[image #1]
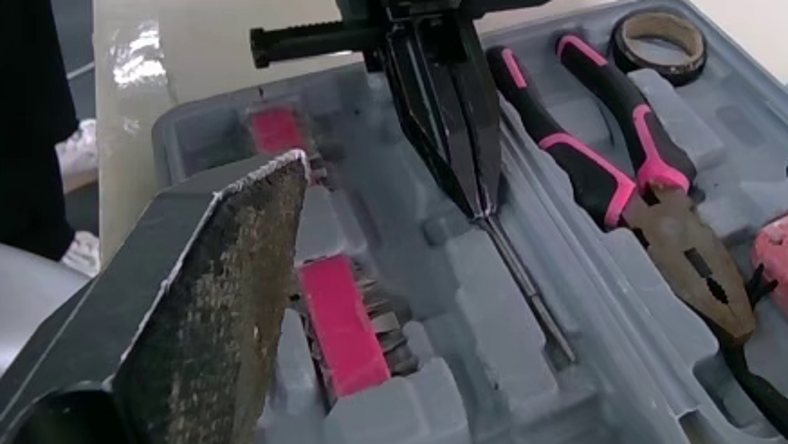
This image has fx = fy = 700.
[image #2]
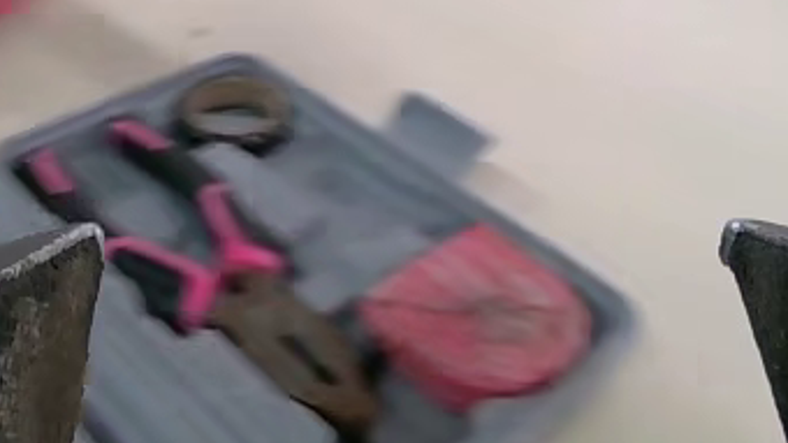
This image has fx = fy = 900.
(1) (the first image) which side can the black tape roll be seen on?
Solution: right
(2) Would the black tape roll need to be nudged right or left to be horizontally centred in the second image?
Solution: right
